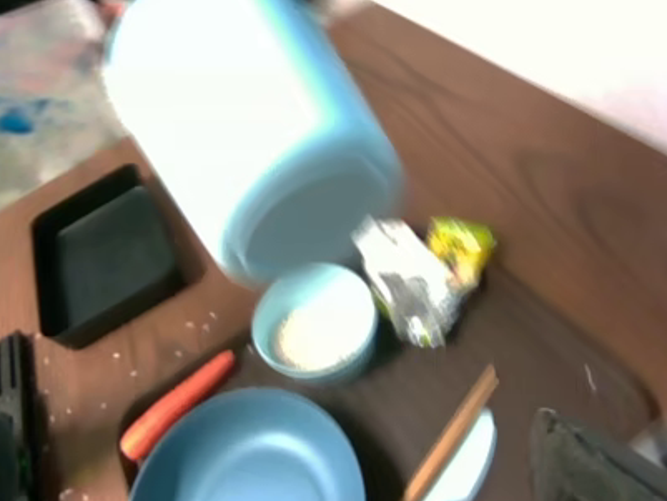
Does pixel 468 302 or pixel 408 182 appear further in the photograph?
pixel 408 182

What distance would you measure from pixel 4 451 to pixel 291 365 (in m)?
0.449

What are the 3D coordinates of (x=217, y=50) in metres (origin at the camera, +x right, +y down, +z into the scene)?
(-0.033, -0.057, 0.153)

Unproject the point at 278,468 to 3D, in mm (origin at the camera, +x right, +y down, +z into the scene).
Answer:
(-49, 191, 468)

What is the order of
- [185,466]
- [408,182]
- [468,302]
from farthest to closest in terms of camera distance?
1. [408,182]
2. [468,302]
3. [185,466]

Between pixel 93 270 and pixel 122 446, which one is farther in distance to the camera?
pixel 93 270

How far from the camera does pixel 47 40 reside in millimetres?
845

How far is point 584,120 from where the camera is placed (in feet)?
2.176

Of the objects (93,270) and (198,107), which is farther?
(93,270)

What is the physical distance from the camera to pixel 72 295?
69.4 centimetres

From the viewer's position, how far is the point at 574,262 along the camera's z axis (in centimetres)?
54.0

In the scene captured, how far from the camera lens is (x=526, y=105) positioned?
708mm

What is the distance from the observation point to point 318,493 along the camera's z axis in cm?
44.5

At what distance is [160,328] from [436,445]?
1.108 feet

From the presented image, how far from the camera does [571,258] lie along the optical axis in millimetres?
544

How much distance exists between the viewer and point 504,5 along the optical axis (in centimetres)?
70.0

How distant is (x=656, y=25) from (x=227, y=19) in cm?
51.7

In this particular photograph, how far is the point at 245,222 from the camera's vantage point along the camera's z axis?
14.3 cm

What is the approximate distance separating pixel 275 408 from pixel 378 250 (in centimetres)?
19.9

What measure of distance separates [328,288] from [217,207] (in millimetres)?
414

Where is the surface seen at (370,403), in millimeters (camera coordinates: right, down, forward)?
(32, 138, 492)

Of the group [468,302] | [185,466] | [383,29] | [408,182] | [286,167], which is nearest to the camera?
[286,167]

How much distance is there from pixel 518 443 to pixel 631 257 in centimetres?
50.4
